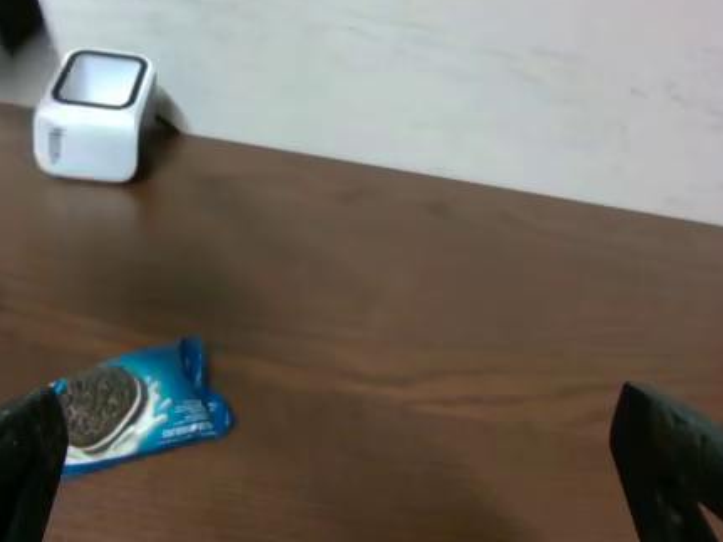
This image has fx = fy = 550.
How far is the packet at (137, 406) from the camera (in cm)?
26.1
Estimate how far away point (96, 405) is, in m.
0.246
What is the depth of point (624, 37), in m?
0.533
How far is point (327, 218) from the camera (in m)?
0.494
